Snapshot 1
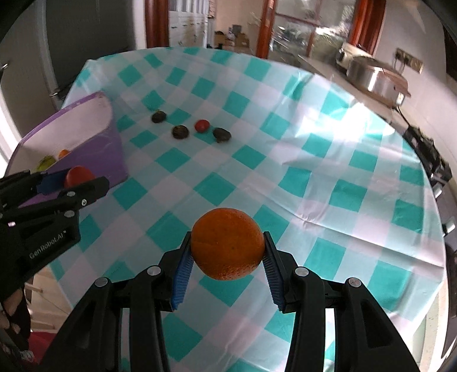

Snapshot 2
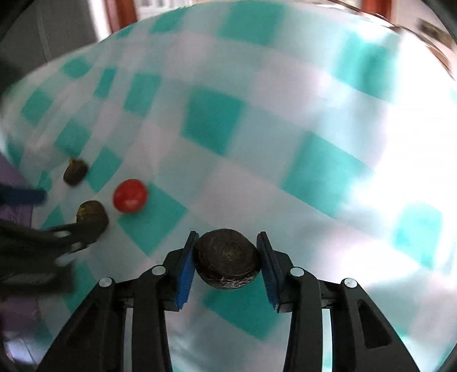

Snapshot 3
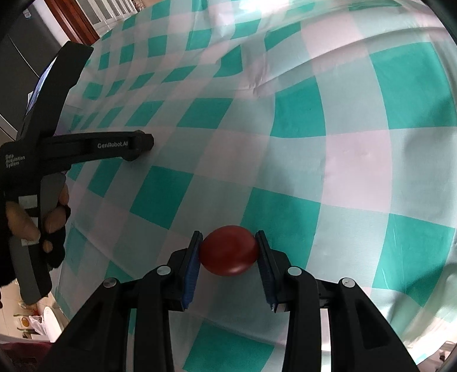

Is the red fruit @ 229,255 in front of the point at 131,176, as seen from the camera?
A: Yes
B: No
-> A
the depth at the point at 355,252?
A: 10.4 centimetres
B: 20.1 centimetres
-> A
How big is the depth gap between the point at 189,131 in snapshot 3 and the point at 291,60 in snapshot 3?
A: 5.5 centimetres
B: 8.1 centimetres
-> A
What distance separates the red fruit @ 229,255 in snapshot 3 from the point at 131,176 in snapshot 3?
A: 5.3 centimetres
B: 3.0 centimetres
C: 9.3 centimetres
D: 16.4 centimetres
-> D
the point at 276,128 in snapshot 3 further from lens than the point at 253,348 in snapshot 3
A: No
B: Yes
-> B
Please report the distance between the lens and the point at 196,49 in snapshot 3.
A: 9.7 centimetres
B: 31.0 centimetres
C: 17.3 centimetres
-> B
